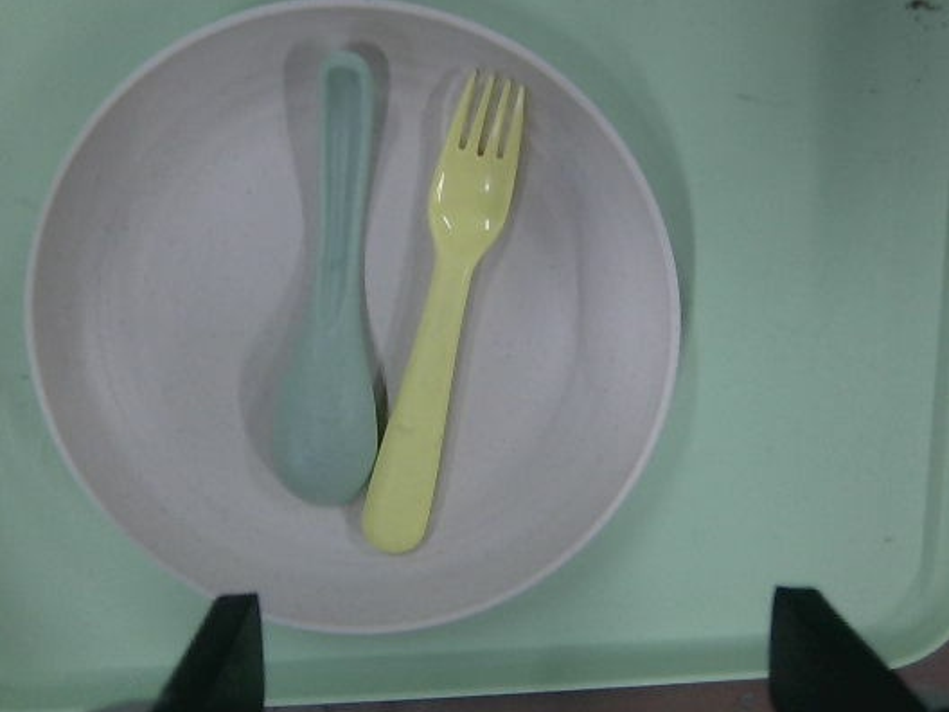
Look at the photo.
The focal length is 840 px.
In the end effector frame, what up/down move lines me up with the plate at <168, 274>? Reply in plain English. It's 0.056 metres up.
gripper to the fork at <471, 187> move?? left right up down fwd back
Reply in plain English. Should be 0.005 metres left, 0.084 metres up and 0.110 metres forward.
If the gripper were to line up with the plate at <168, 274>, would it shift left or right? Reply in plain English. For the plate at <168, 274>, it's left.
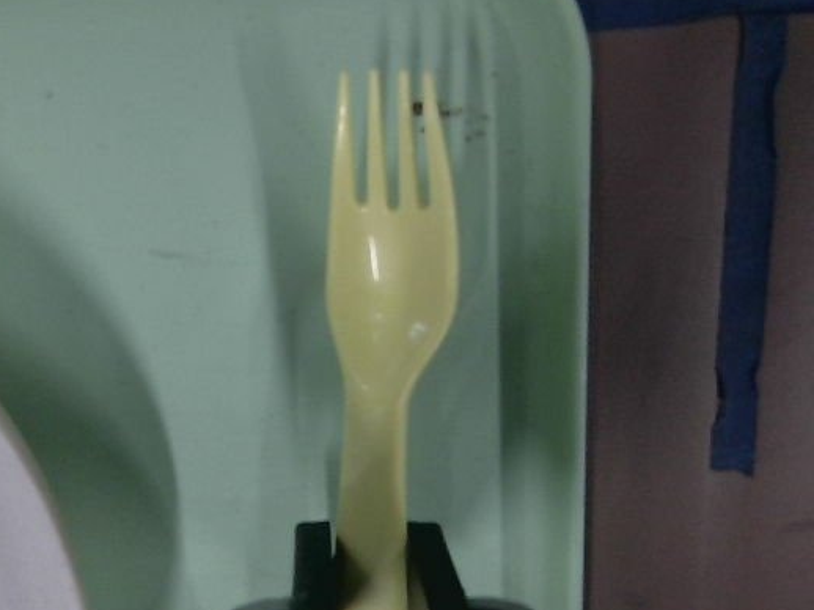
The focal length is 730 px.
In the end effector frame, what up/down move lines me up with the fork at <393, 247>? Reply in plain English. It's 0.071 metres up.
